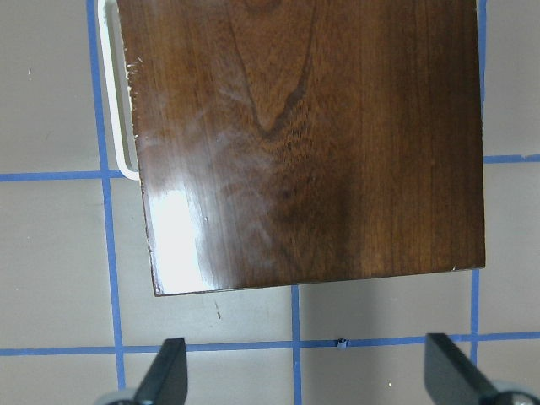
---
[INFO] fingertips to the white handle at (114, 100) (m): 0.28
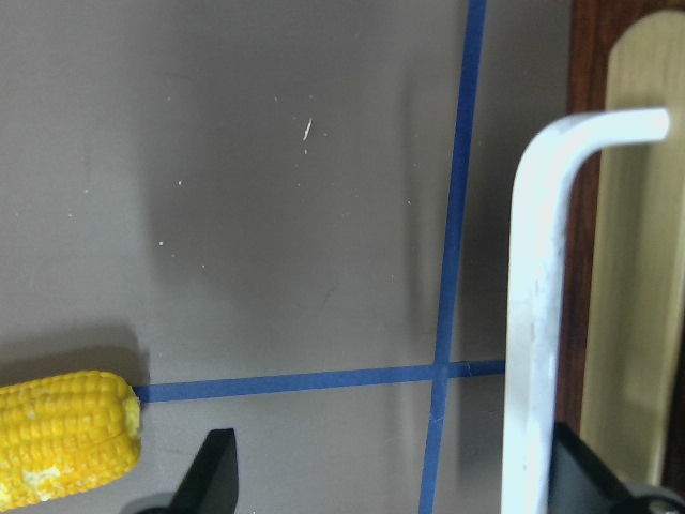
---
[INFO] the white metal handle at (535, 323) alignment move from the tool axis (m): 0.03 to the right / 0.05 up
